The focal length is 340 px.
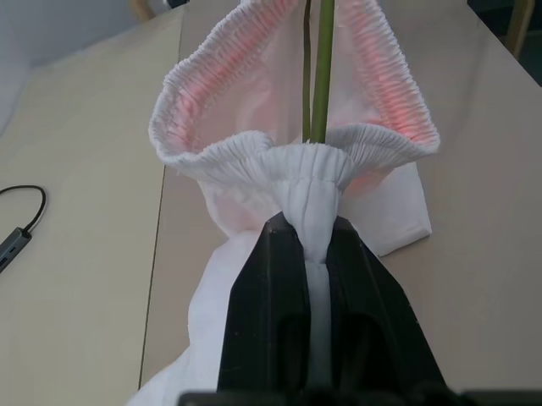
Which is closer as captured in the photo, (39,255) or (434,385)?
(434,385)

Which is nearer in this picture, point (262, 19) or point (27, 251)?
point (262, 19)

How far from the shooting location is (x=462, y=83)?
1.015 ft

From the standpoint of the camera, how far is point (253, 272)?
6.4 centimetres

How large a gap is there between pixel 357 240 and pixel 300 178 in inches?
0.73

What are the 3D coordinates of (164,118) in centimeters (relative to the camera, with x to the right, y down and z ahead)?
(-3.7, -3.0, 11.7)

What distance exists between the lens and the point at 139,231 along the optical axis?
0.367 m

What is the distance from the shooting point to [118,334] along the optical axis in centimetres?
30.6

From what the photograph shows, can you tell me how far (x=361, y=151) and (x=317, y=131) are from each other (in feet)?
0.044

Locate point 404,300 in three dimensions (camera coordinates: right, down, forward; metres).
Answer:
(0.025, 0.019, 0.063)

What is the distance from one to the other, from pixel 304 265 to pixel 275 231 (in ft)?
0.036

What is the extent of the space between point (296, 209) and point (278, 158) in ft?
0.041

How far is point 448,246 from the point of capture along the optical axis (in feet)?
0.786

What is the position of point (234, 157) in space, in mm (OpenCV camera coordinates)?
(-9, -12, 85)

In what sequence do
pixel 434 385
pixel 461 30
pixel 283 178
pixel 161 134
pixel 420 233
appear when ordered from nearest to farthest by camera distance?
pixel 434 385 → pixel 283 178 → pixel 161 134 → pixel 420 233 → pixel 461 30

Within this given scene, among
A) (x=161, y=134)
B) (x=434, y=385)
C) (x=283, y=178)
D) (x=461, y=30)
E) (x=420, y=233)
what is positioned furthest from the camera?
(x=461, y=30)

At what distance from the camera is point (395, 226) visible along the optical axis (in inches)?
10.15

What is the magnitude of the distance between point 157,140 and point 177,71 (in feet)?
0.088

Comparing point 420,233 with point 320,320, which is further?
point 420,233

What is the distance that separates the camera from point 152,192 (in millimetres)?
392

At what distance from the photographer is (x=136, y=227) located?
0.372m

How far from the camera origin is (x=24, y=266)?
0.410 metres

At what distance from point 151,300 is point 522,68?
40.2 cm
